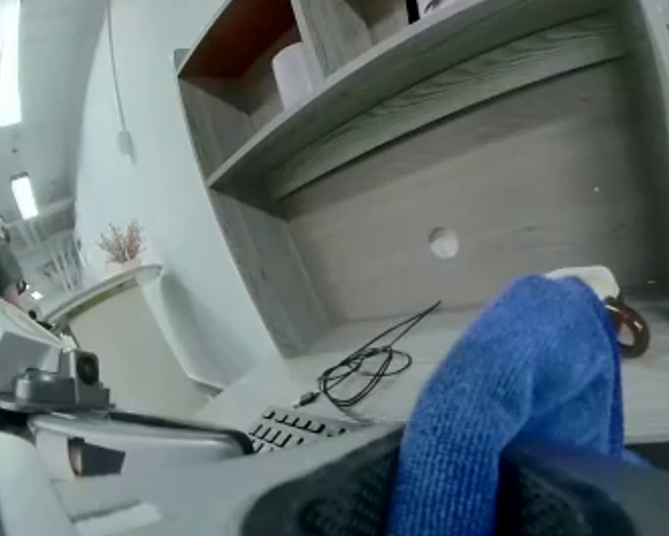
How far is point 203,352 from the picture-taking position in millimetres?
1534

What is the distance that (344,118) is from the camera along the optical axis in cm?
42.7

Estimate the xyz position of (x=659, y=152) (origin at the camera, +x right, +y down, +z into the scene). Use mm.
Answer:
(296, -120, 169)

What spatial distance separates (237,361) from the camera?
126.1cm

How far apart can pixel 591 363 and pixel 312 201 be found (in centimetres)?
54.4

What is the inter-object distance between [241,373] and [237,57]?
1.128 m

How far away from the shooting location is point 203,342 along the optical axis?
147.1 centimetres

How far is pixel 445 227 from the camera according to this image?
16.68 inches

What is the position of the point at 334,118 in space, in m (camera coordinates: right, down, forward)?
(-0.009, -0.208, 0.415)

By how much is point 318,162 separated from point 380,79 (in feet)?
0.698

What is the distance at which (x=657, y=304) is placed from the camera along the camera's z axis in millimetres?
202

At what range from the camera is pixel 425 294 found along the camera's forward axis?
489mm

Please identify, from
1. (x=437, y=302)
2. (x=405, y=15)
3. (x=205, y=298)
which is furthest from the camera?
(x=205, y=298)

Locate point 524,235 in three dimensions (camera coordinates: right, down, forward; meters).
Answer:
(0.246, -0.046, 0.346)

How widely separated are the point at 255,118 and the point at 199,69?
141mm

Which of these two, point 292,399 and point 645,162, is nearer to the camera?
point 645,162

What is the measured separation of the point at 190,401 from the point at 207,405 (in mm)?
801

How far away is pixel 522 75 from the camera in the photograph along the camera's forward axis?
26.7 cm

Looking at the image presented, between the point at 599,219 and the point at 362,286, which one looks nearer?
the point at 599,219

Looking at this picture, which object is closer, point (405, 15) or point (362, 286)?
point (405, 15)

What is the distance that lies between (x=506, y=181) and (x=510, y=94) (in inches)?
4.39

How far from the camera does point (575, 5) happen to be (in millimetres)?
174

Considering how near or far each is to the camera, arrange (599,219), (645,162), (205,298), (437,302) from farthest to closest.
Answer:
(205,298)
(437,302)
(599,219)
(645,162)
